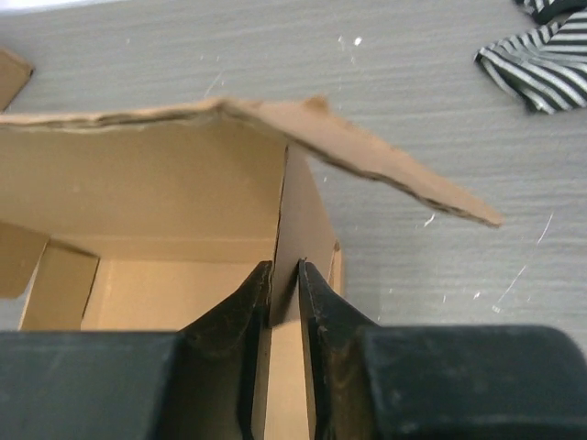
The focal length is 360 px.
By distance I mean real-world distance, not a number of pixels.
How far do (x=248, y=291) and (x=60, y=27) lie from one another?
1.803 ft

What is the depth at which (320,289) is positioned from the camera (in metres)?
0.109

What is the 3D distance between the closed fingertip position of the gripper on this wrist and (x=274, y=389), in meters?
0.190

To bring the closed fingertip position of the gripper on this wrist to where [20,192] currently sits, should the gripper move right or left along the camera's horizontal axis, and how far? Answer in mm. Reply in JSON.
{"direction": "left", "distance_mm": 148}

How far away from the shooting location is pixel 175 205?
197mm

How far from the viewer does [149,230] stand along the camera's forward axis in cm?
24.7

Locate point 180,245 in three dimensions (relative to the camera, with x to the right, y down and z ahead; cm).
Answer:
(-8.4, 1.6, 27.9)

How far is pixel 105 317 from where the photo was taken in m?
0.343

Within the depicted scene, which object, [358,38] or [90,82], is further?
[90,82]

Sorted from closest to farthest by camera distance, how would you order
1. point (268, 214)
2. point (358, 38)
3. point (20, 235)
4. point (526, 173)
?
point (268, 214)
point (20, 235)
point (526, 173)
point (358, 38)

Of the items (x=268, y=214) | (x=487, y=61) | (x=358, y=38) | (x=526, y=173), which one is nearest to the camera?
(x=268, y=214)

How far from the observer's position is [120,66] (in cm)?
43.8

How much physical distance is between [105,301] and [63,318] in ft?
0.122

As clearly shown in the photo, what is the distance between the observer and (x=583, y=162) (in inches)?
12.06

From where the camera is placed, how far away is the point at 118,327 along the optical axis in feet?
1.111

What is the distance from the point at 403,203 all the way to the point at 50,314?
32.7 centimetres

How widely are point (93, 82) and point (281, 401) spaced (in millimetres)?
421

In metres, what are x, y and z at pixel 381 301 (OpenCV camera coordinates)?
(0.078, 0.065, 0.305)

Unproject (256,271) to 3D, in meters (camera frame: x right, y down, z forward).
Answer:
(-0.012, 0.017, 0.130)

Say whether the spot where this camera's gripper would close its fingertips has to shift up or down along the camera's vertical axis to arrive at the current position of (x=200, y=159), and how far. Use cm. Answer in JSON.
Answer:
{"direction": "up", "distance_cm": 4.4}

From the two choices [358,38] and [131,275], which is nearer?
[131,275]

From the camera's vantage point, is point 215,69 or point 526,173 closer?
point 526,173

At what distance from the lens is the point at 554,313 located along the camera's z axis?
27.9 cm

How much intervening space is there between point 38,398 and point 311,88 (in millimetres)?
383

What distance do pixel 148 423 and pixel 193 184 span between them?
0.146 m

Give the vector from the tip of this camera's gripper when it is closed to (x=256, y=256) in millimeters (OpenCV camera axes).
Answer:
(-24, 8, 144)

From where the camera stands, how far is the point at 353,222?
1.078 feet
